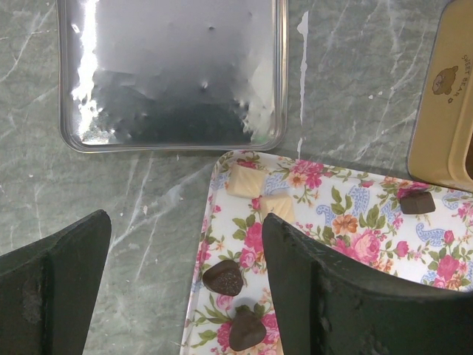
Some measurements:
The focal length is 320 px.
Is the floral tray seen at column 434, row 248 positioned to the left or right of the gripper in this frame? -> Right
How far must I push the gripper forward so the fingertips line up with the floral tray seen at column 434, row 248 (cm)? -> 6.7 centimeters
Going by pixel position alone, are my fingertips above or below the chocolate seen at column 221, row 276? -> Above
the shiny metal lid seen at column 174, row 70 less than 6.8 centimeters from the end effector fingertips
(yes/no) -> No
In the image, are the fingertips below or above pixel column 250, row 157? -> Below
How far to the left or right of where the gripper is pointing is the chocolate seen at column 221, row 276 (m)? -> Right: 0.025 meters
